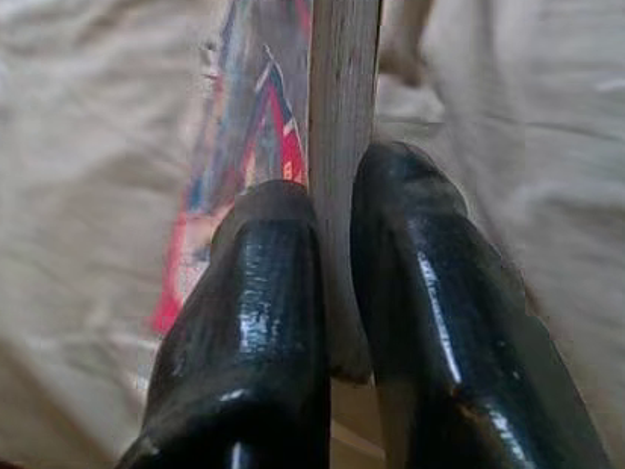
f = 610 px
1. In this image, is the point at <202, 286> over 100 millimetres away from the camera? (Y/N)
N
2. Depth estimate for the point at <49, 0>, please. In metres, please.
0.469 metres
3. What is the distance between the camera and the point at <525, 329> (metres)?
0.062 metres
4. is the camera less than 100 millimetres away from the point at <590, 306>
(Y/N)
N
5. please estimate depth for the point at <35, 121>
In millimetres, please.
418 millimetres
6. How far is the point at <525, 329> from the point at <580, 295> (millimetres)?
149 millimetres
